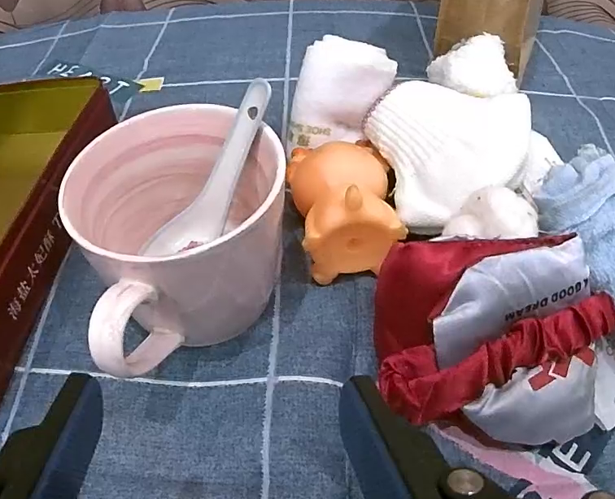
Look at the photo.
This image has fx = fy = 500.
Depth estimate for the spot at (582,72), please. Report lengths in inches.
About 15.6 in.
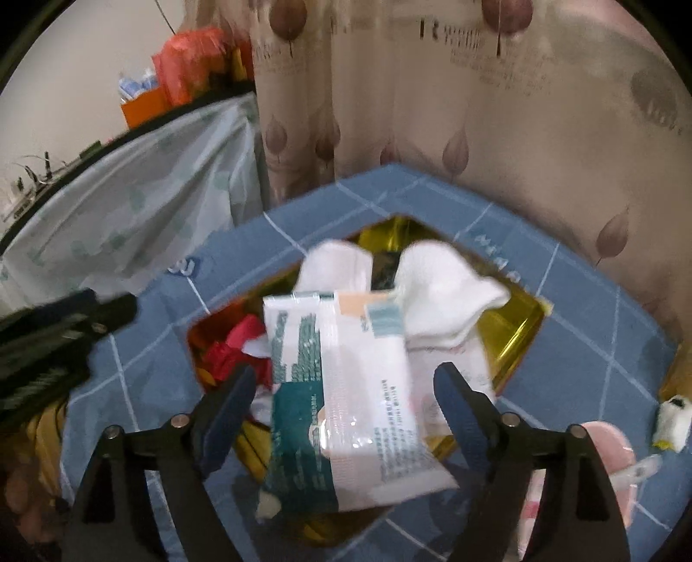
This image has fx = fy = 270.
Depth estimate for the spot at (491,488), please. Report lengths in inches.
About 1.7 in.
